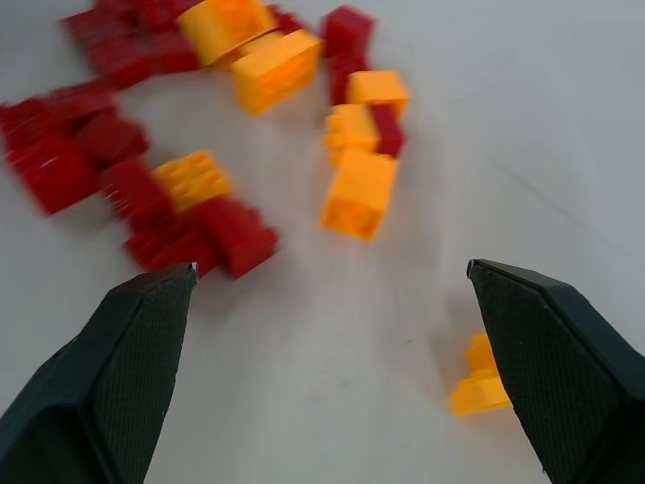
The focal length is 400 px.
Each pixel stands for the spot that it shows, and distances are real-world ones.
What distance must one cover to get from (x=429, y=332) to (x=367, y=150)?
104 millimetres

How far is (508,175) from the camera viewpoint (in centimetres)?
26.0

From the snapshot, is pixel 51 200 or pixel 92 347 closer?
pixel 92 347

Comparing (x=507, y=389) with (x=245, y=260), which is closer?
(x=507, y=389)

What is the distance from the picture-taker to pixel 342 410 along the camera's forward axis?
0.178 metres

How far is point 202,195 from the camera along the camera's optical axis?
0.198 m

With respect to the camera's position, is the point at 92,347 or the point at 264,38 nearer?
the point at 92,347

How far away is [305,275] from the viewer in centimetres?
20.8

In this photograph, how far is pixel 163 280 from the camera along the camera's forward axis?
82 mm

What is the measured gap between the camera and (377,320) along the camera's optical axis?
20.0 centimetres

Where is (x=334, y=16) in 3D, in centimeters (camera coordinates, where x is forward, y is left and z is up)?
(28.0, -1.2, 16.0)

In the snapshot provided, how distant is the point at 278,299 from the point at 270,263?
0.020 meters

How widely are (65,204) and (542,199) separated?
28.2cm

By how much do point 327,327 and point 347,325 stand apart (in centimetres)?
1.0

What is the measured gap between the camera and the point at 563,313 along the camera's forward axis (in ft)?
0.224

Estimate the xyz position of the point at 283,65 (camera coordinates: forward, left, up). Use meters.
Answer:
(0.248, 0.021, 0.110)

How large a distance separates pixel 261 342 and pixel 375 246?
81mm

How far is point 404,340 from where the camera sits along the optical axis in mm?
196

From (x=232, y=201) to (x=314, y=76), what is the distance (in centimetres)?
13.6

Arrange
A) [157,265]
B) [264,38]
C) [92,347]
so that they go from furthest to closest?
[264,38] > [157,265] > [92,347]

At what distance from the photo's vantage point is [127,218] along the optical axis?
0.185 meters

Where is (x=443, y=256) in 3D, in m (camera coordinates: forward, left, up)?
(0.224, -0.071, -0.008)

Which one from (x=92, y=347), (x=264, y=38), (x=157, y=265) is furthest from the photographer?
(x=264, y=38)
